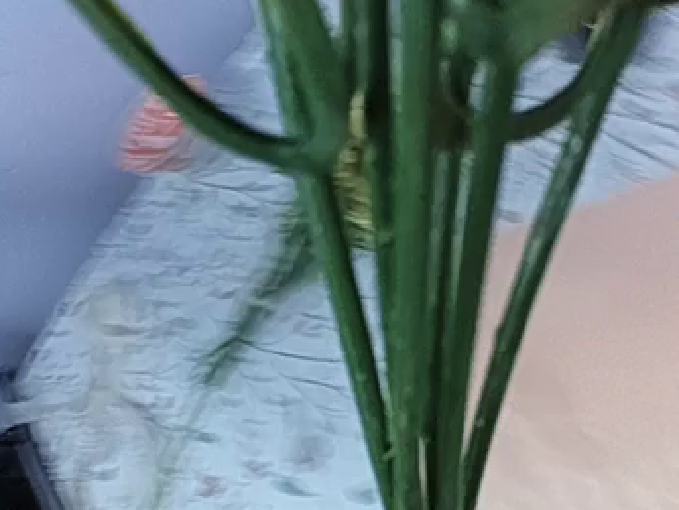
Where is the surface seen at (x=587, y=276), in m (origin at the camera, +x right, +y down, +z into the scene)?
(0.139, 0.013, 0.360)

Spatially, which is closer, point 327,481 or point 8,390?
point 327,481

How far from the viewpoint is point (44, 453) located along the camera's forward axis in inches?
24.14

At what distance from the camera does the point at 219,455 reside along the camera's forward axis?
1.534ft

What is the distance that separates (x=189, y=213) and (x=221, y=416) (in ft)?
0.755

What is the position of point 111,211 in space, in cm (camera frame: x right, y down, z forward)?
(-27.7, -5.1, 78.3)

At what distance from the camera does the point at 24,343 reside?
0.775 m

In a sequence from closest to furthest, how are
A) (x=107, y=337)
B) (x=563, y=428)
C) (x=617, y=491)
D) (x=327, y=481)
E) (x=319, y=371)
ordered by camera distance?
1. (x=617, y=491)
2. (x=563, y=428)
3. (x=327, y=481)
4. (x=319, y=371)
5. (x=107, y=337)

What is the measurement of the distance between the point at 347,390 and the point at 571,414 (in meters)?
0.151

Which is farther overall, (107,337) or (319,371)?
(107,337)

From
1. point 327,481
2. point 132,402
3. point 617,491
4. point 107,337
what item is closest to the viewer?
point 617,491

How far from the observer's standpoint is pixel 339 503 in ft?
1.274

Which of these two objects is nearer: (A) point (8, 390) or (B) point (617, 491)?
(B) point (617, 491)

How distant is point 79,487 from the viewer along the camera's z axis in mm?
552

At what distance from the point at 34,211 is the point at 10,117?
11.4cm

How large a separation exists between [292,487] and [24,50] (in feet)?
1.750

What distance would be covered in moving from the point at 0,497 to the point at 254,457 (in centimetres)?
29.4

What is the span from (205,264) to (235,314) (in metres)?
0.077

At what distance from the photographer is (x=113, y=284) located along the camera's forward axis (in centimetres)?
67.1

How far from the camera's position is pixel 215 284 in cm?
56.5

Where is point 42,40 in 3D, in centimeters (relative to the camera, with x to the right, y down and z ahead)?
(-32.7, -22.7, 65.8)

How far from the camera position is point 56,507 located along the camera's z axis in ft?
1.813

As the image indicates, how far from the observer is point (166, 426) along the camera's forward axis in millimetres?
519
